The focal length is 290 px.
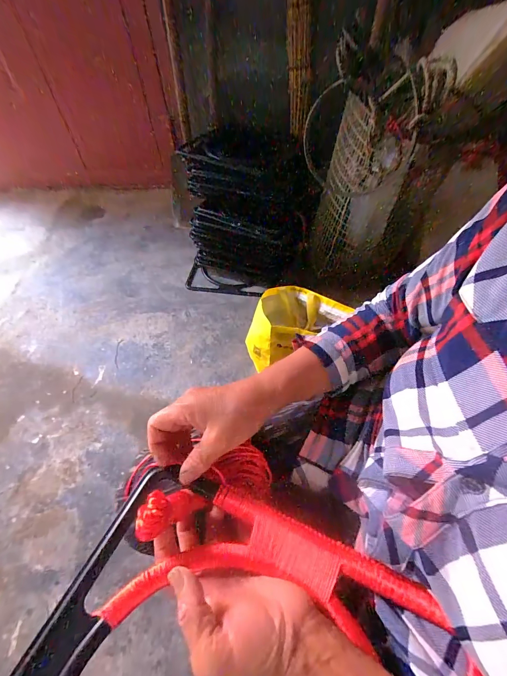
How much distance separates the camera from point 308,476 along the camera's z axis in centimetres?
33.6

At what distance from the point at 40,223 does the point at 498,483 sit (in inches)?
71.97

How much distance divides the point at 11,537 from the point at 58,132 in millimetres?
1312

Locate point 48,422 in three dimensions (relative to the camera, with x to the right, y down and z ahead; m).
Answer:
(-0.543, 0.225, 0.783)

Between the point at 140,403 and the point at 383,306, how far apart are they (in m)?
0.685

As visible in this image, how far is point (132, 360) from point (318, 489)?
2.384 ft

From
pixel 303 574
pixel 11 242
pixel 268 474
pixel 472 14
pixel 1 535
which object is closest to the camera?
pixel 303 574

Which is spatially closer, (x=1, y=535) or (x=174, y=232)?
(x=1, y=535)

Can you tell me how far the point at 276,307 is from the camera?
0.781 m

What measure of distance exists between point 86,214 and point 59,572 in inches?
49.27

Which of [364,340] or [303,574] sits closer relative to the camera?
[303,574]

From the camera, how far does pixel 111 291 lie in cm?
111.0

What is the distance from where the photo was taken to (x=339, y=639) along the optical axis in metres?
0.226

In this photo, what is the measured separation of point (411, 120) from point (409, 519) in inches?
27.44

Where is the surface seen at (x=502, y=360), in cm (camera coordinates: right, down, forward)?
(17.3, 1.5, 20.5)

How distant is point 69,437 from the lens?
2.498 ft

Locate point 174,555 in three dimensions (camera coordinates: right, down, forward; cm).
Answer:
(-7.1, 19.7, 26.7)

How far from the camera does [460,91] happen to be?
0.561 meters

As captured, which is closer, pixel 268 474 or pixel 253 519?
pixel 253 519

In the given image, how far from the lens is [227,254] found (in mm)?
1006

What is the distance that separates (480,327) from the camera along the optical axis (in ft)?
0.720

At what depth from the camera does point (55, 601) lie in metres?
0.570

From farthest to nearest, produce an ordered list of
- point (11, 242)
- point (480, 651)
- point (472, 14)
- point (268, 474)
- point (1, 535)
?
point (11, 242)
point (1, 535)
point (472, 14)
point (268, 474)
point (480, 651)
